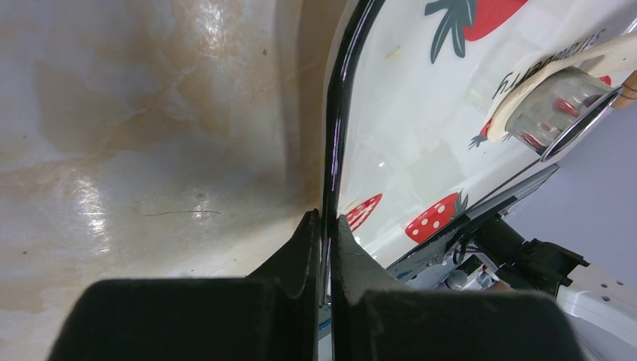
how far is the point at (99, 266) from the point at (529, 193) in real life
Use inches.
The vector from the point at (529, 193) to the point at (99, 266) has a length of 33.2in.

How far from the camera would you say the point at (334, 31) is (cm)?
Seen from the camera, the point at (334, 31) lies at a depth of 8.8cm.

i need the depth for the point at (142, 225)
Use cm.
From the lens, the point at (142, 225) is about 9.8cm away.

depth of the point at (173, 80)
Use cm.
The camera sees the point at (173, 80) at a depth of 7.2cm.

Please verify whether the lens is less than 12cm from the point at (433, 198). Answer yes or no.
no

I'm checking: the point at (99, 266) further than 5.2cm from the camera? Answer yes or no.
yes

